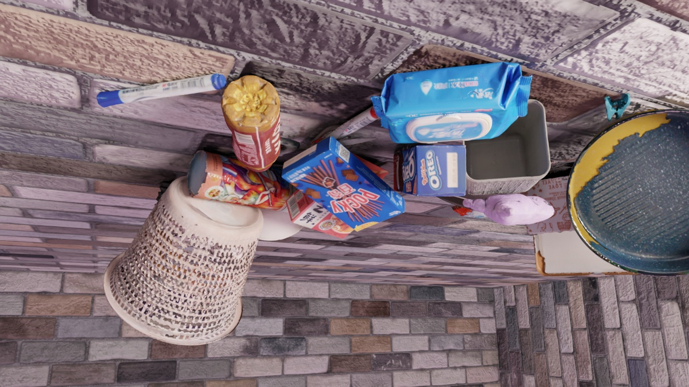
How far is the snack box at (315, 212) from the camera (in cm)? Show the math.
Edge pixels: (359, 157), (315, 230)
Real span ≈ 12.9 cm
Span in the image = √((359 − 315)² + (230 − 157)²) = 85 px
Focal length ≈ 490 px
Distance = focal length × real span ÷ span in the image = 490 × 12.9 ÷ 85 = 74.4 cm
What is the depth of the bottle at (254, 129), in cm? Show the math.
Edge pixels: (252, 75), (254, 171)
Real span ≈ 11.0 cm
Span in the image = √((254 − 252)² + (171 − 75)²) = 96 px
Distance = focal length × real span ÷ span in the image = 490 × 11.0 ÷ 96 = 56.1 cm
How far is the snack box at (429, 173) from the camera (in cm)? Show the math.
Edge pixels: (393, 169), (466, 169)
Real span ≈ 9.1 cm
Span in the image = 466 − 393 = 73 px
Distance = focal length × real span ÷ span in the image = 490 × 9.1 ÷ 73 = 61.1 cm
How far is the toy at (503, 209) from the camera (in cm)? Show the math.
Edge pixels: (464, 206), (549, 202)
Real span ≈ 10.7 cm
Span in the image = √((549 − 464)² + (206 − 202)²) = 85 px
Distance = focal length × real span ÷ span in the image = 490 × 10.7 ÷ 85 = 61.7 cm
